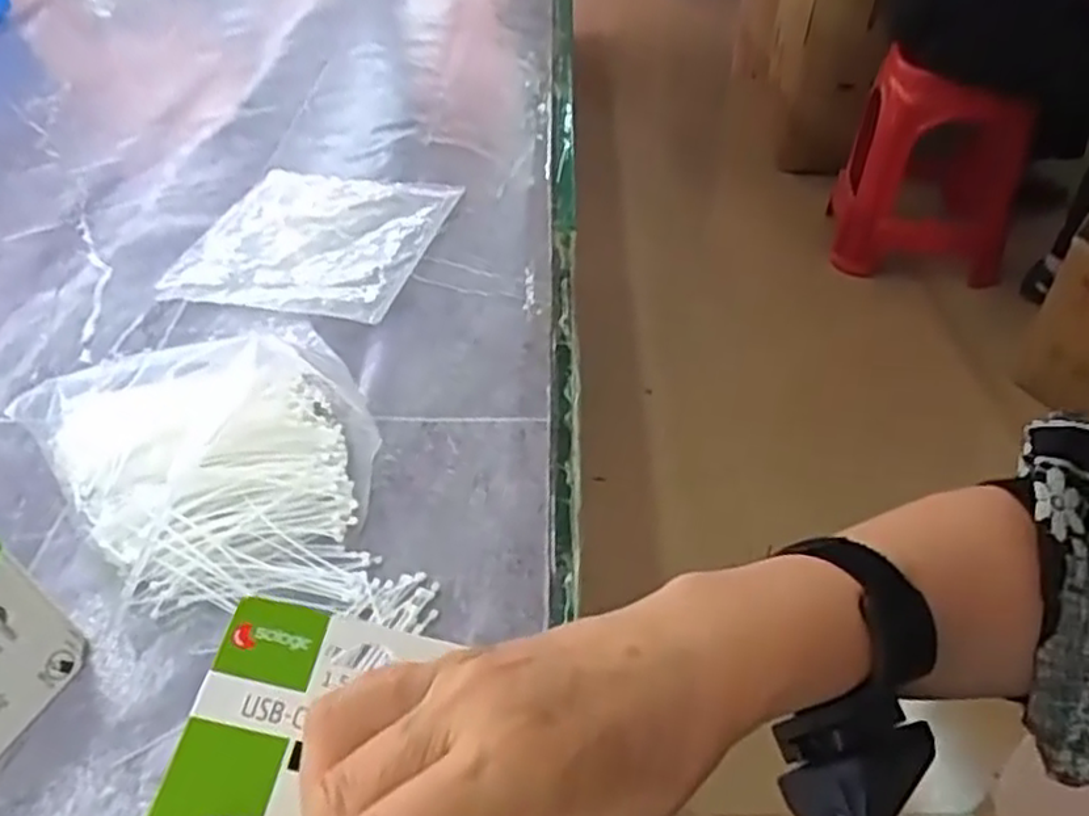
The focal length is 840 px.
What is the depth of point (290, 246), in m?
0.717
